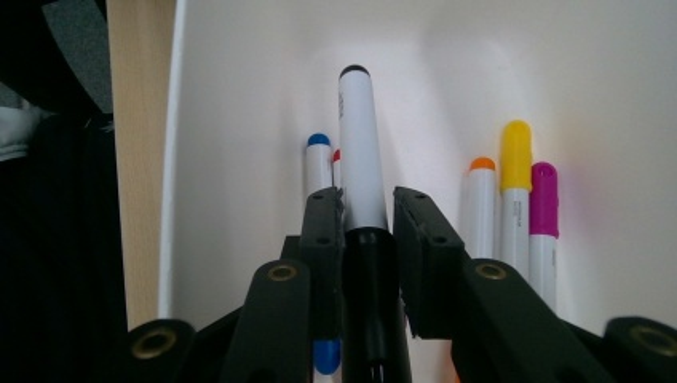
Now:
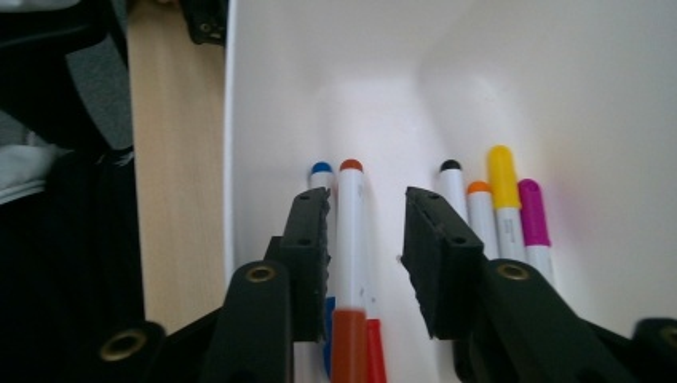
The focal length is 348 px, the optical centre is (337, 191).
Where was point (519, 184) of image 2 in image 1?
[533, 167]
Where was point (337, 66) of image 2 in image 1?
[335, 25]
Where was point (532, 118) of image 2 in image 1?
[550, 91]
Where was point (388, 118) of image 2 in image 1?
[390, 87]
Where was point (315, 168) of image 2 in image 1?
[311, 140]
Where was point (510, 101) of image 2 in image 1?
[526, 70]
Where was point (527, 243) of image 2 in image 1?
[532, 231]
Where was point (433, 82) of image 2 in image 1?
[442, 46]
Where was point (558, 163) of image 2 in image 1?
[575, 143]
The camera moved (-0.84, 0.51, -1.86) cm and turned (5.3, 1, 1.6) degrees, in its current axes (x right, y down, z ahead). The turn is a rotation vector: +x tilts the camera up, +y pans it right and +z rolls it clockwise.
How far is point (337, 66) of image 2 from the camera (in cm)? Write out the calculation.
Match in image 1: (335, 25)
Lens distortion: small
Without the rotation = (335, 25) rotated by (-5.3, -1, -1.6) degrees = (325, 63)
Parallax in x = 325 - 337 = -12 px
Pixels from centre = 325 - 337 = -12 px
Depth = (focal length × move right - pixels from centre × move ahead) / parallax = (348 × (-0.84) - (-12) × (-1.86)) / (-12) = (-292.32 - 22.32) / (-12) = -314.64 / (-12) = 26.2 cm
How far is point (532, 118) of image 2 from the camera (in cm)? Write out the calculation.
Match in image 1: (550, 91)
Lens distortion: small
Without the rotation = (550, 91) rotated by (-5.3, -1, -1.6) degrees = (535, 120)
Parallax in x = 535 - 532 = 3 px, too small to triangulate
Depth ≈ 24.1 cm
